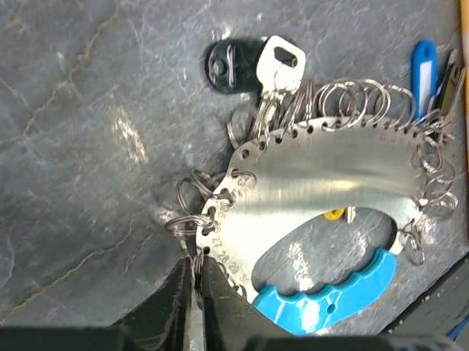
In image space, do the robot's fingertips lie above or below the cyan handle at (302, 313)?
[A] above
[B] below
[A] above
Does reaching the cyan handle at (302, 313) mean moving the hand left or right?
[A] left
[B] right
[B] right
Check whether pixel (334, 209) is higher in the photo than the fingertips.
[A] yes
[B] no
[A] yes
